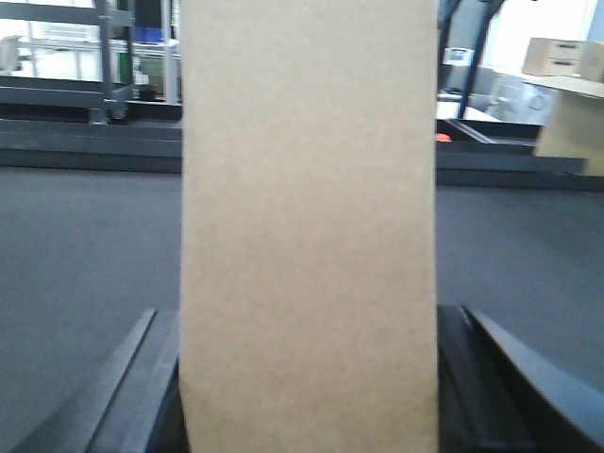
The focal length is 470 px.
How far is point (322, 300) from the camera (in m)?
0.086
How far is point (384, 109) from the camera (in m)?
0.086
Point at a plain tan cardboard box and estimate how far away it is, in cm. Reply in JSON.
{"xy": [309, 356], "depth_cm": 8.6}
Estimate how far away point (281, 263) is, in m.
0.086
